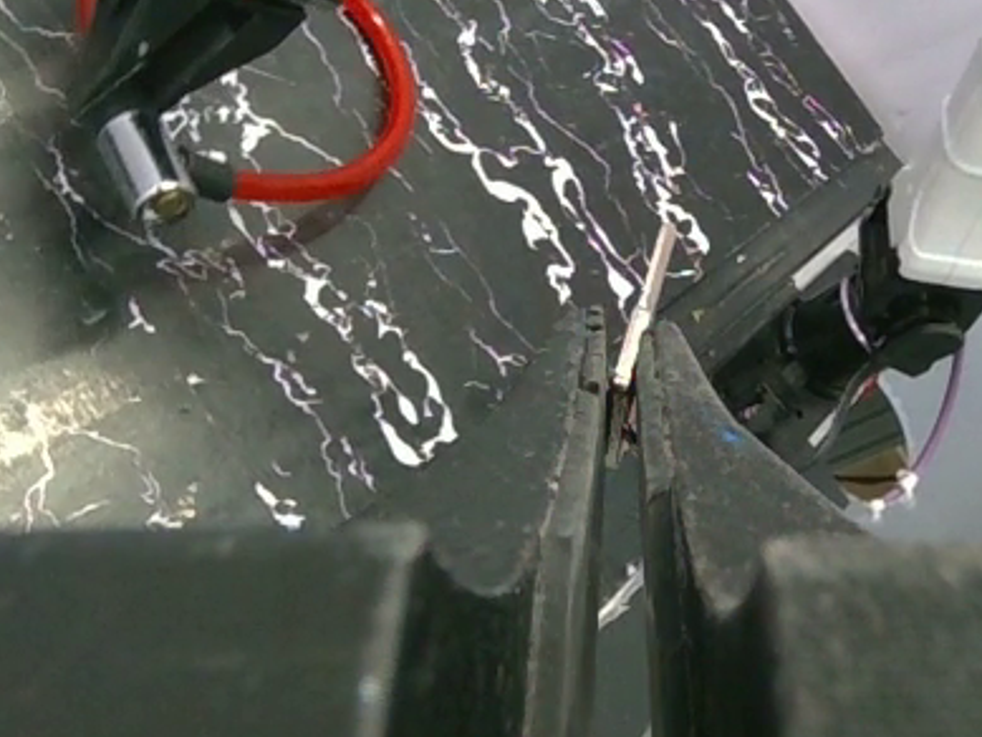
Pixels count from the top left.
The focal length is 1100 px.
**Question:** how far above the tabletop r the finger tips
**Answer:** The drop is 34.7 cm.

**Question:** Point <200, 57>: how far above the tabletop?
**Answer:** Its height is 10.0 cm.

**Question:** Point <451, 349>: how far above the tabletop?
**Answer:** Its height is 0.0 cm.

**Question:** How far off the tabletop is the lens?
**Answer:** It's 45.7 cm up.

